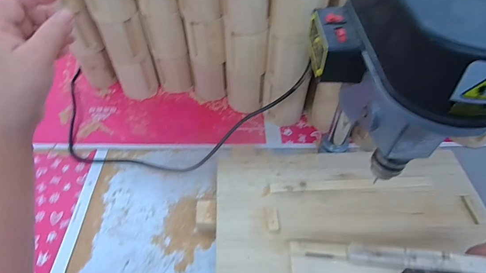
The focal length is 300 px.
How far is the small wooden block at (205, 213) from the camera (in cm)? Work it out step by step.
Opposite edges: (206, 199), (205, 230)
Real size ≈ 4.8 cm
Apparent size = √((206 − 205)² + (230 − 199)²) = 31 px
Distance from the camera = focal length × real size / apparent size = 300 × 4.8 / 31 = 46.5 cm
